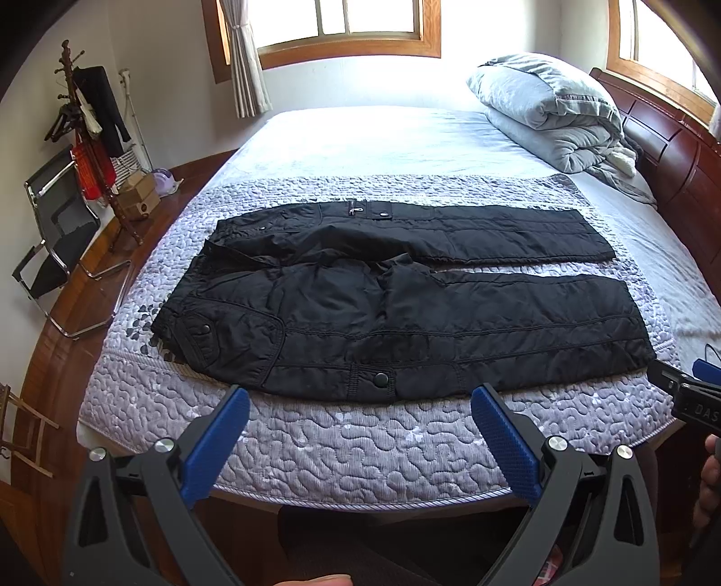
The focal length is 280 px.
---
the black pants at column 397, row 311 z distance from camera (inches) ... 13.5
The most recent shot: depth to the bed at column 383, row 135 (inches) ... 34.5
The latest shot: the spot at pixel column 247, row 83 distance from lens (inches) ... 57.1
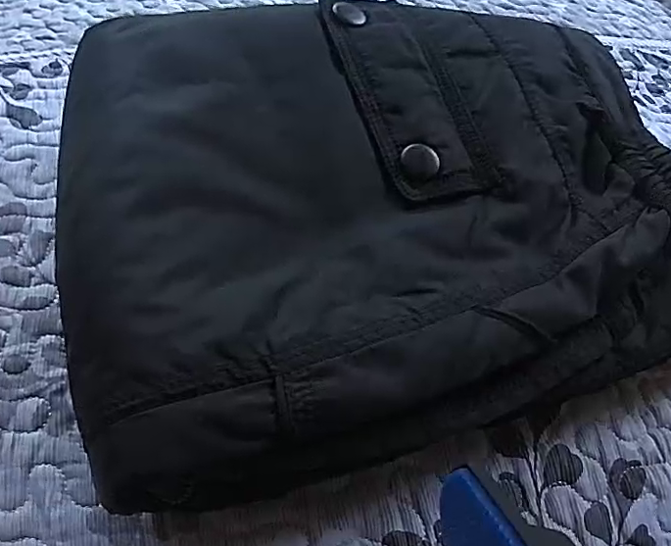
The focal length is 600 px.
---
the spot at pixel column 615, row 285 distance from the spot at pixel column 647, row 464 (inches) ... 3.8
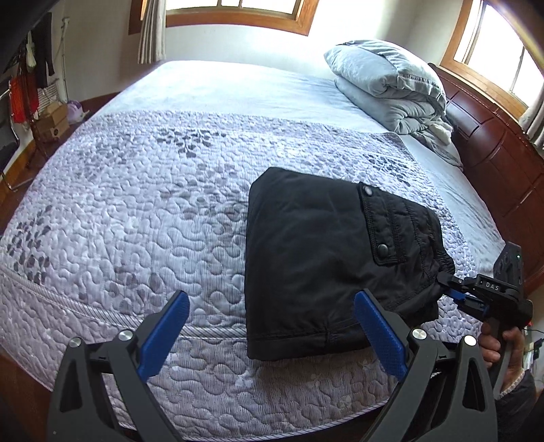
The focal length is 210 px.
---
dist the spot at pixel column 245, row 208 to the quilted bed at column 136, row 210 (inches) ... 7.3
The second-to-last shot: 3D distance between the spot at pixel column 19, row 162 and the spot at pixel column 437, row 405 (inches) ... 10.9
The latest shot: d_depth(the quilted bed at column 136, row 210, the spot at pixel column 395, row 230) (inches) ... 1.6
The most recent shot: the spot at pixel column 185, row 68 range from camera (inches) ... 33.3
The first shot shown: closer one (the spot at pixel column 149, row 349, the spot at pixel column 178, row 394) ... spot at pixel column 178, row 394
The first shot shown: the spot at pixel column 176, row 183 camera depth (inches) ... 83.0
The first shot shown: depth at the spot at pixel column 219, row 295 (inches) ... 14.7
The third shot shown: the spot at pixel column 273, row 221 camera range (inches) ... 9.1
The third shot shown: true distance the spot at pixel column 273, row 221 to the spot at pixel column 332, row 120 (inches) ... 25.8
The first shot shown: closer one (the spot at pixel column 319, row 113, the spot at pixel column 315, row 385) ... spot at pixel column 315, row 385
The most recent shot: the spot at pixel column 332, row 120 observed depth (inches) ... 27.3
